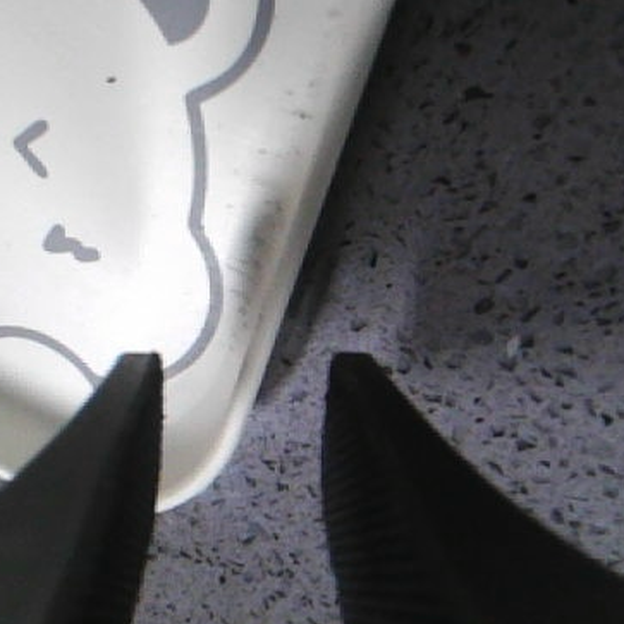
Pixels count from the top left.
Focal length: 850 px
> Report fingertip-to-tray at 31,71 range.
6.6 centimeters.
